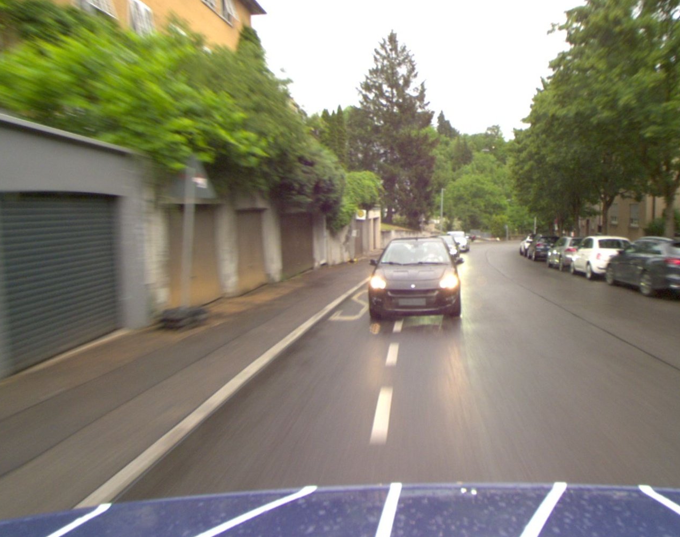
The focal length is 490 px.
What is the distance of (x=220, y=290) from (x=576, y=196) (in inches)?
969

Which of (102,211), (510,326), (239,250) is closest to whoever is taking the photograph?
(102,211)

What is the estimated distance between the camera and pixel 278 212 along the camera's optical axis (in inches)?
577

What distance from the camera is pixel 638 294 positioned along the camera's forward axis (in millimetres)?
12129

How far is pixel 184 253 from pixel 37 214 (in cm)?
229

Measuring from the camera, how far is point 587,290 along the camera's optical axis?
12717 mm

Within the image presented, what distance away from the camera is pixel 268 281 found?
14.1m

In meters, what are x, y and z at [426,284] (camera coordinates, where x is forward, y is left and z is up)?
(8.65, -1.60, -0.29)

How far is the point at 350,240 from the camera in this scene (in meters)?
24.5

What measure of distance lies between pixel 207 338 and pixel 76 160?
3159mm

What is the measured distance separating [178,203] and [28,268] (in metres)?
2.58

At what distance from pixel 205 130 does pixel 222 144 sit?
1.52 ft

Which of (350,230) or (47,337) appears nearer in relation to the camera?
(47,337)

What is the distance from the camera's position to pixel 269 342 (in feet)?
25.3

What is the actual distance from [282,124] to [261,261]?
4041 millimetres

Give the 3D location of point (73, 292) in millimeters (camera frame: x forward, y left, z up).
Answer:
(6783, 3383, -289)

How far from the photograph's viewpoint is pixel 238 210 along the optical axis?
1169cm

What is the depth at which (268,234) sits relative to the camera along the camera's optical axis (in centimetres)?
1397

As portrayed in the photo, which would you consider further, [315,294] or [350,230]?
[350,230]

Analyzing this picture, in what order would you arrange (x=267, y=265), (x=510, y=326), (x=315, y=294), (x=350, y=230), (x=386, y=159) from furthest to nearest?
(x=386, y=159) → (x=350, y=230) → (x=267, y=265) → (x=315, y=294) → (x=510, y=326)

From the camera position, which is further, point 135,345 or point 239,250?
point 239,250

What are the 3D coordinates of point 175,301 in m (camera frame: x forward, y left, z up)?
(9.30, 2.91, -0.57)

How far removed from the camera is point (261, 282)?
44.6 feet
